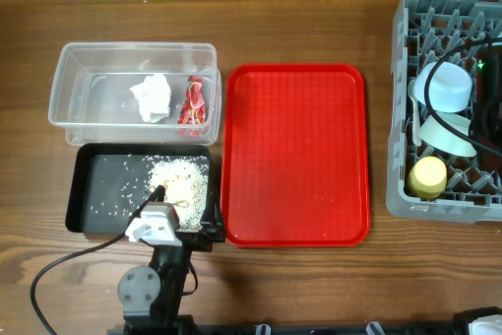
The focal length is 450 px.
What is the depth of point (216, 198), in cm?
72.9
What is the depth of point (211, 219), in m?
0.686
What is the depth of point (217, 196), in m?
0.735
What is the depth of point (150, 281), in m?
0.592
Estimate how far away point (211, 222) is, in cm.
68.2
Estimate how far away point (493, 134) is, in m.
0.495
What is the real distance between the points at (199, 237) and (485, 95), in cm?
44.4
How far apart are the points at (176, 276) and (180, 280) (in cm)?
1.0
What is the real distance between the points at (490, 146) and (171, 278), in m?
0.475
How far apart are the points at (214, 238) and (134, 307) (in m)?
0.179
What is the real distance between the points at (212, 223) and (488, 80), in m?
0.429
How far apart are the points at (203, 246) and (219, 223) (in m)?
0.053
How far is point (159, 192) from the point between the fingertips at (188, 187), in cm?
4.9
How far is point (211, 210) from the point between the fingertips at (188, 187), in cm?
7.8
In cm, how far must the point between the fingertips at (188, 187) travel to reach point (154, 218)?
7.9
